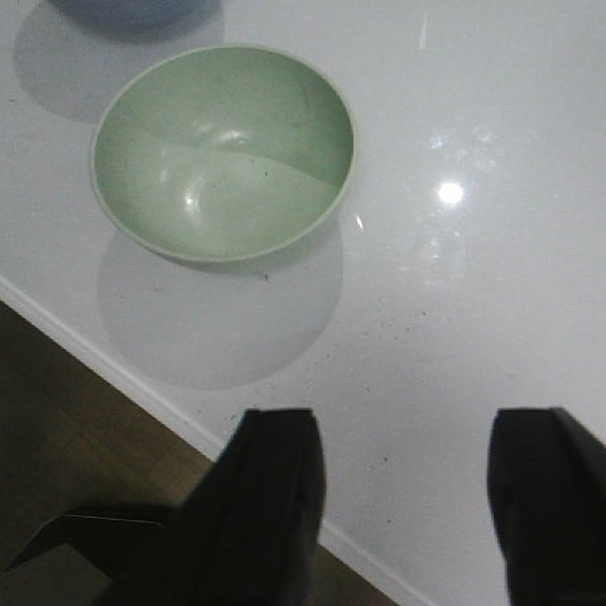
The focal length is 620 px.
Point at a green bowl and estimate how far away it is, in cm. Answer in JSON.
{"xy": [222, 152], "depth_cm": 37.3}
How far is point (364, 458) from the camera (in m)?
0.314
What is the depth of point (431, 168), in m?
0.384
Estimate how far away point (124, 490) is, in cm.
98.9
